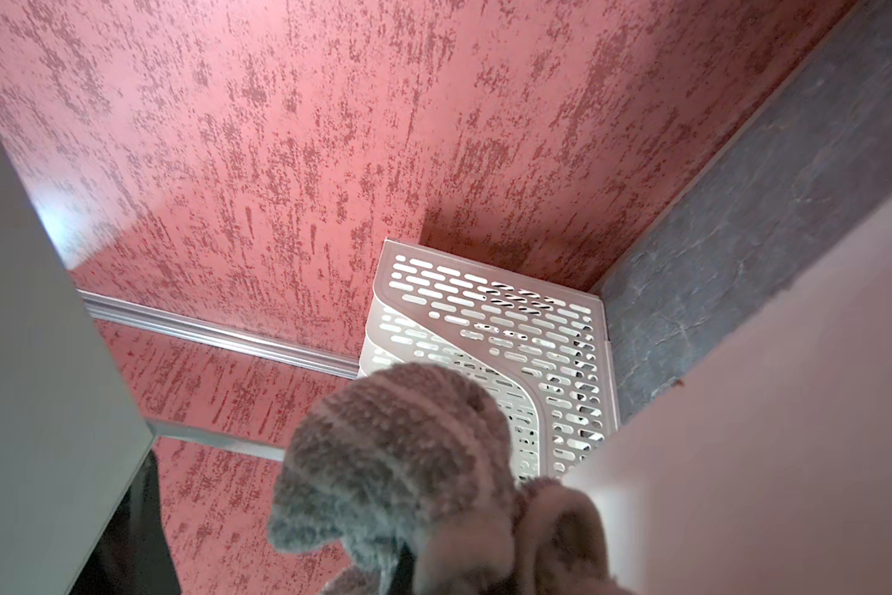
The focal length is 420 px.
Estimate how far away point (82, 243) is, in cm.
67.8
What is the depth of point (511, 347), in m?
0.436
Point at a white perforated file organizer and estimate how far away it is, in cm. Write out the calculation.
Location: (519, 330)
Endpoints: (366, 331), (615, 403)
Span in the image = √((615 - 366)² + (403 - 331)²) = 259 px
Real span ≈ 28.8 cm
Distance = focal length · real span / span in the image = 420 · 28.8 / 259 = 46.7 cm
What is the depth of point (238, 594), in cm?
68.6
